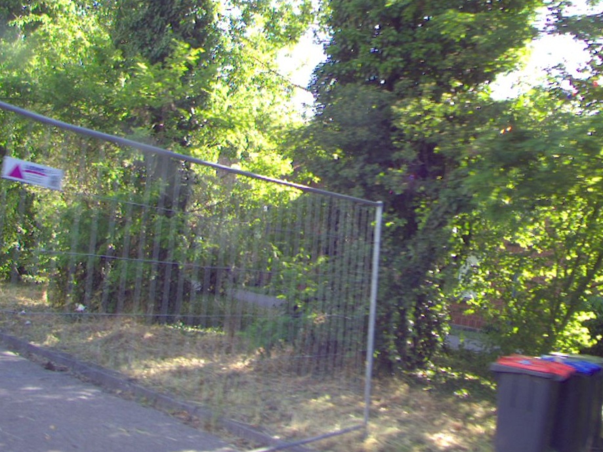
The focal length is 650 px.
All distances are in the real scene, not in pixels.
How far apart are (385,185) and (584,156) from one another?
198 cm

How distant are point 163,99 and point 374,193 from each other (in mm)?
2944

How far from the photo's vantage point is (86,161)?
1082cm

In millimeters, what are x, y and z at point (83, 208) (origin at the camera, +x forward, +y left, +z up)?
(9485, 3207, 238)

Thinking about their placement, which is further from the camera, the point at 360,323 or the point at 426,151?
the point at 426,151

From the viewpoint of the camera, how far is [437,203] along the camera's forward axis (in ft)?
23.7

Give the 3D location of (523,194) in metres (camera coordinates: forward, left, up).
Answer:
(6.04, -2.06, 0.28)

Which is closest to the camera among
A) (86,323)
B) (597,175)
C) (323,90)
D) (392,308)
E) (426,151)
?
(597,175)

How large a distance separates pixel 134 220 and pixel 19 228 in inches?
115

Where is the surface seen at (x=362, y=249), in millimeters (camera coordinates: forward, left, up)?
(7460, -702, -266)

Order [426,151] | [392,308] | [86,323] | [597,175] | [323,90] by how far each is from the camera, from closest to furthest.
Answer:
[597,175]
[323,90]
[392,308]
[426,151]
[86,323]

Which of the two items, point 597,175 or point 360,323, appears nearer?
point 597,175

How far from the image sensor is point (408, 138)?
7.01 m

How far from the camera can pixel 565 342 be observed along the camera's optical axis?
1022 cm

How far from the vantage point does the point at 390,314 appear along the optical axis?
7.18 metres

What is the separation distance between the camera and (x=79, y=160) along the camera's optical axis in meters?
9.51

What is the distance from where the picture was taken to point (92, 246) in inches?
402

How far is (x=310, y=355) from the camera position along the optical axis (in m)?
8.25

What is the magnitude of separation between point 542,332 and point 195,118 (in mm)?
6479

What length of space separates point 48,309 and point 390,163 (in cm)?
599

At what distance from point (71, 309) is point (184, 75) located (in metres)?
4.12

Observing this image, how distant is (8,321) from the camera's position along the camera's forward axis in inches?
349

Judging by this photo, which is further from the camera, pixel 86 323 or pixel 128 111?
pixel 86 323
